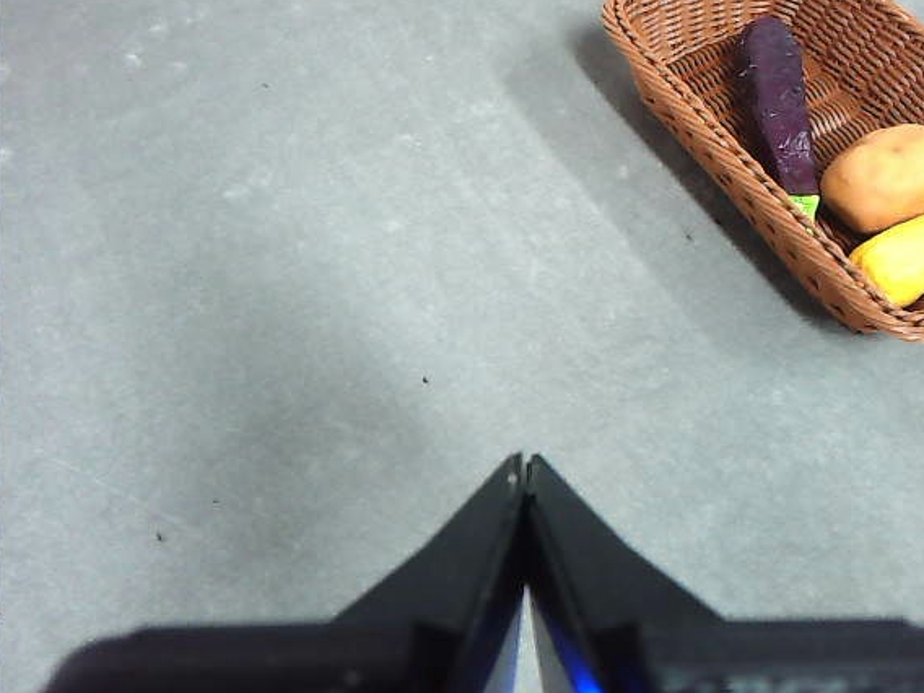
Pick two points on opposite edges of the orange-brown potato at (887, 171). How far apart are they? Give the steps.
Real size ≈ 5.9 cm
Edges: (868, 133), (911, 219)
Size in pixels = √((911 - 868)² + (219 - 133)²) = 96 px
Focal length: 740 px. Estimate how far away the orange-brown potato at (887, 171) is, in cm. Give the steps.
Depth = focal length × real size / size in pixels = 740 × 5.9 / 96 = 45.5 cm
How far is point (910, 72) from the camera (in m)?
0.494
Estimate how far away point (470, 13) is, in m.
0.550
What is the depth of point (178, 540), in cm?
35.3
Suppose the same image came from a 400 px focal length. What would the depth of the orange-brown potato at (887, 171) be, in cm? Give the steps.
Depth = focal length × real size / size in pixels = 400 × 5.9 / 96 = 24.6 cm
